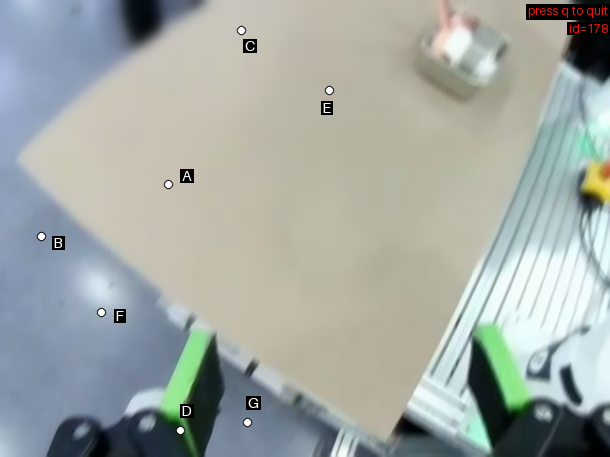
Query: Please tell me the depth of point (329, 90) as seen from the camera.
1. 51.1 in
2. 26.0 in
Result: 2
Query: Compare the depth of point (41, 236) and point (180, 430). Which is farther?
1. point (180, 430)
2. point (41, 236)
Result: 2
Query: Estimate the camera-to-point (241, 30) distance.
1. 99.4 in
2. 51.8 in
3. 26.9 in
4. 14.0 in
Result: 3
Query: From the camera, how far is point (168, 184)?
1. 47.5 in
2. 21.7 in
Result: 2
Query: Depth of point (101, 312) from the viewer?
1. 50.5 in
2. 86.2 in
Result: 1
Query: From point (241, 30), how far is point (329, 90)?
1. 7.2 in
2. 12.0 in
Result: 1
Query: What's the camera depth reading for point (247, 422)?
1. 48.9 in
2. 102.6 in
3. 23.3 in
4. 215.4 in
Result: 1
